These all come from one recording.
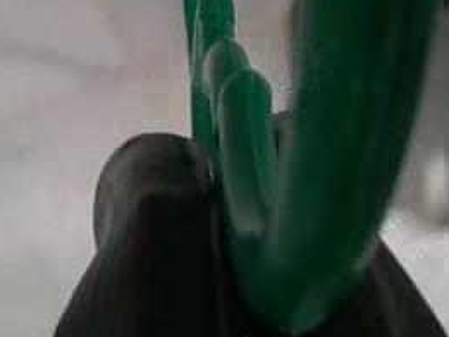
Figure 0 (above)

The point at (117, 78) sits 63.0 centimetres from the camera.
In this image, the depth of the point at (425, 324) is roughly 6.7 centimetres.
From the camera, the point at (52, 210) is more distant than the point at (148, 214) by 60.3 centimetres.
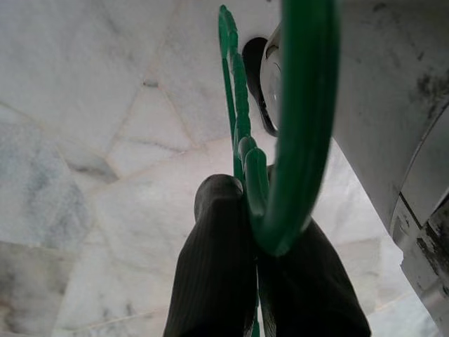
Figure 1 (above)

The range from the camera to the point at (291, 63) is 6.5 centimetres.
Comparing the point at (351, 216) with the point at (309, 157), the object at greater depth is the point at (351, 216).
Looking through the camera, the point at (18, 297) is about 81.1 centimetres away.
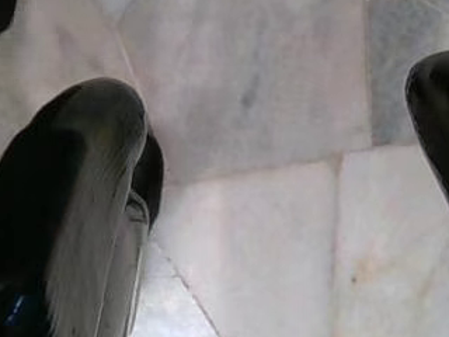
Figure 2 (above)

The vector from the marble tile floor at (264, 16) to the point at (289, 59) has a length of 5.7 centimetres.
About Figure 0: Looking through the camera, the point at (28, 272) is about 69.7 centimetres away.
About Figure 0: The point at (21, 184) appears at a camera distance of 66.5 centimetres.
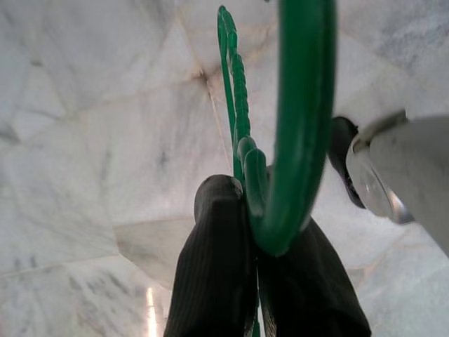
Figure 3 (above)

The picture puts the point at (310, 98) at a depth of 7.2 centimetres.
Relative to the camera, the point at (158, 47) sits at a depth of 63.1 centimetres.
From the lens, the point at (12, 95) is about 80.6 centimetres away.
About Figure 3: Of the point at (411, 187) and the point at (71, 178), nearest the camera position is the point at (411, 187).
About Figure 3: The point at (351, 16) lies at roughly 52.8 centimetres from the camera.
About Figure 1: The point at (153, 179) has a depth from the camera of 66.1 centimetres.
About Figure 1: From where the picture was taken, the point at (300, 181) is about 6.9 centimetres away.
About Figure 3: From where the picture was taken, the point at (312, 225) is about 7.1 centimetres away.
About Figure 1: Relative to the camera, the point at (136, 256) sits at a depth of 74.2 centimetres.
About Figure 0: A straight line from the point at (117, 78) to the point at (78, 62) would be 3.9 centimetres long.
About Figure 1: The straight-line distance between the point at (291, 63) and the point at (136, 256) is 76.4 centimetres.
